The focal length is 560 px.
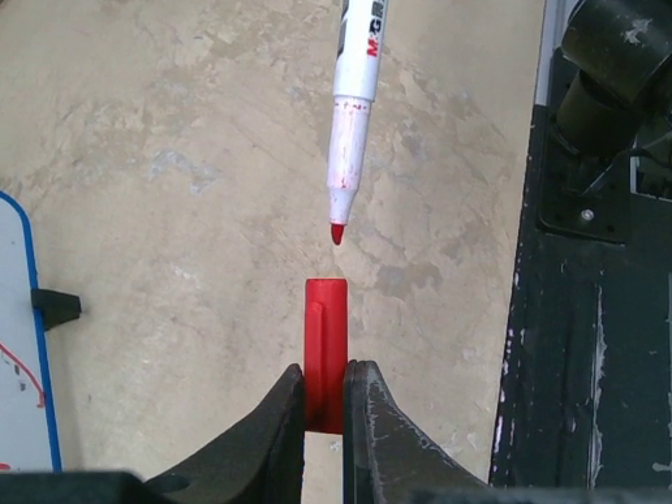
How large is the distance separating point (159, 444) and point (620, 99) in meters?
0.36

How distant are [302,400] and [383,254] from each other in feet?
1.00

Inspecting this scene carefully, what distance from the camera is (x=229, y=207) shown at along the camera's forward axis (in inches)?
16.86

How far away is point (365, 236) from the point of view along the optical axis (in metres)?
0.42

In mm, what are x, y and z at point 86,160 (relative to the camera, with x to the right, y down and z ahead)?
(-193, -70, 448)

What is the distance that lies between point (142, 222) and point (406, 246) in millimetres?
196

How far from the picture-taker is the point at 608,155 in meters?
0.43

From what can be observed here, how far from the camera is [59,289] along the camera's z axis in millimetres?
393

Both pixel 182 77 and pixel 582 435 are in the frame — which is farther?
pixel 182 77

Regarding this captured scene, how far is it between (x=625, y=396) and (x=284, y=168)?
0.972ft

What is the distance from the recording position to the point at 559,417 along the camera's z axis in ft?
1.15

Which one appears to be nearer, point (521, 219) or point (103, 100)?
point (521, 219)

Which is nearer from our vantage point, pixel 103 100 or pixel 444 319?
pixel 444 319

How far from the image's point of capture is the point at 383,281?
39.9 cm

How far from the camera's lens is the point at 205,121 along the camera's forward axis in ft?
1.54

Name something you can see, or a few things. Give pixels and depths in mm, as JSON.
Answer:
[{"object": "red marker cap", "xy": [326, 340], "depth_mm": 136}]

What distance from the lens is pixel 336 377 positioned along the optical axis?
13.4cm

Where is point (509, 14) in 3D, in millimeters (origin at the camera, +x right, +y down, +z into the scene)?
(168, -228, 540)
